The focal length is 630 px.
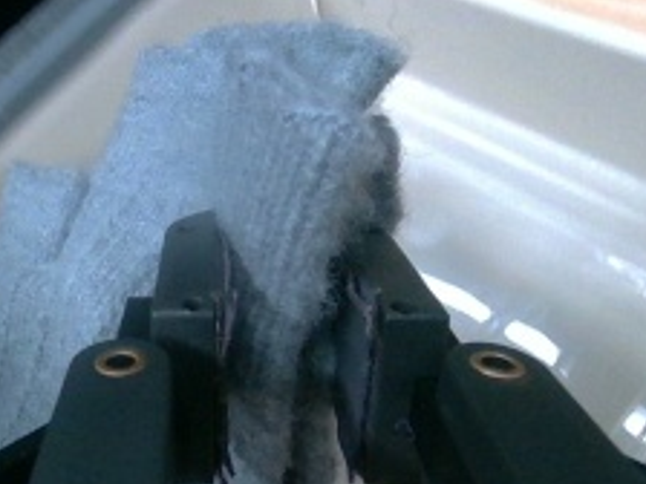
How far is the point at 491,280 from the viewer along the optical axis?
8.31 inches

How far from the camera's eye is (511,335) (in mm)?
202

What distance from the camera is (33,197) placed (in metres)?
0.151

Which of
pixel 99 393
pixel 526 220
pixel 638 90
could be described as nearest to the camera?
pixel 99 393

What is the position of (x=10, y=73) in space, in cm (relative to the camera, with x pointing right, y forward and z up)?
(-9.5, 17.7, 5.2)

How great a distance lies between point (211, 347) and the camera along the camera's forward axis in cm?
7.3

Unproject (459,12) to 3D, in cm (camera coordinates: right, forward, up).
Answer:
(4.3, 21.2, 7.4)

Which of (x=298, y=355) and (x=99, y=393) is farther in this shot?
(x=298, y=355)

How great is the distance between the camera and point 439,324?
0.076 metres

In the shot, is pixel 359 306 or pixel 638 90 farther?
pixel 638 90

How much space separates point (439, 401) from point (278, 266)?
32 millimetres

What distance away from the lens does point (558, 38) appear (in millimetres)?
196

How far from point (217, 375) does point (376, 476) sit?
0.026 m

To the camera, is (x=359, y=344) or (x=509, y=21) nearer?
(x=359, y=344)

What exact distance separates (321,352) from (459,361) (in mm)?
26

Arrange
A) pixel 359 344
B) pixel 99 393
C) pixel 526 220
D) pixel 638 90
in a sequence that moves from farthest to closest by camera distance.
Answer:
pixel 526 220, pixel 638 90, pixel 359 344, pixel 99 393

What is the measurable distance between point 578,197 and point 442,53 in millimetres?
67

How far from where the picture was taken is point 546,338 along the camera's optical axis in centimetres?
20.0

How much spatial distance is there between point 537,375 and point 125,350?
0.045 m

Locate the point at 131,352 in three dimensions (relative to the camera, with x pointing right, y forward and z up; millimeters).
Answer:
(-21, 67, -12)

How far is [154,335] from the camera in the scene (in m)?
0.071

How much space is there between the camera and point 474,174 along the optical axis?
231 millimetres

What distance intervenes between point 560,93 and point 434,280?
7.0 centimetres
